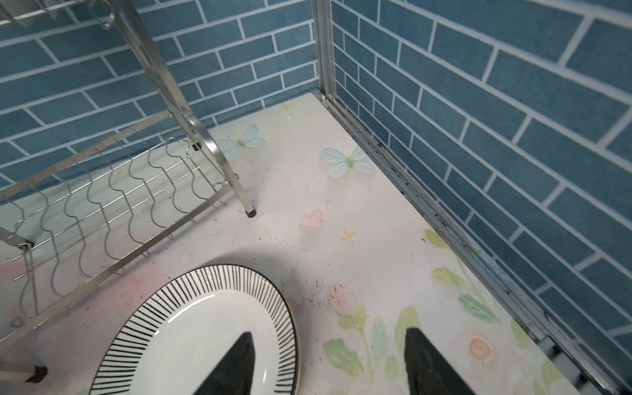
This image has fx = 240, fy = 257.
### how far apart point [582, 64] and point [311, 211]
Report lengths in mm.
339

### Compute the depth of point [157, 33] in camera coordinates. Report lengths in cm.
46.3

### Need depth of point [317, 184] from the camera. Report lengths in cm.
44.6

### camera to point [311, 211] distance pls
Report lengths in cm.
41.0

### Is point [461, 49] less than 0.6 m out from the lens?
Yes

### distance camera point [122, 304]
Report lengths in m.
0.354

